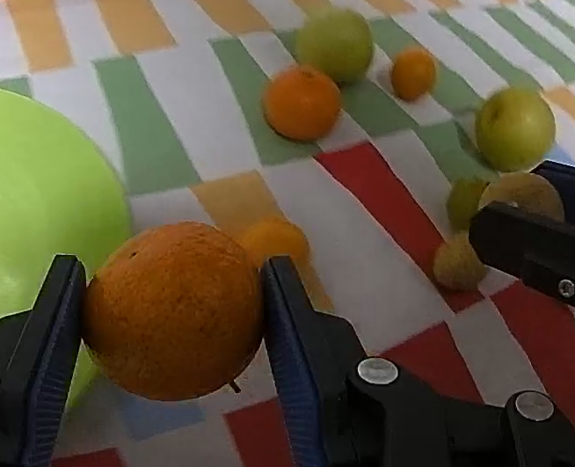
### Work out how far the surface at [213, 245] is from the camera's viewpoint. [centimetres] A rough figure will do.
~11 cm

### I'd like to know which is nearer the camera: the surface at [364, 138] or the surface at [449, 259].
The surface at [449, 259]

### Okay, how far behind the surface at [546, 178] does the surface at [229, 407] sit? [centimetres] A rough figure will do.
~3 cm

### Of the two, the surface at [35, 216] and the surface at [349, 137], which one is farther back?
The surface at [349, 137]

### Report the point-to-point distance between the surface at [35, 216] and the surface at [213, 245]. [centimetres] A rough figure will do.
~14 cm

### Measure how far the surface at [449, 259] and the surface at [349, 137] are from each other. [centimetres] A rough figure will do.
~10 cm

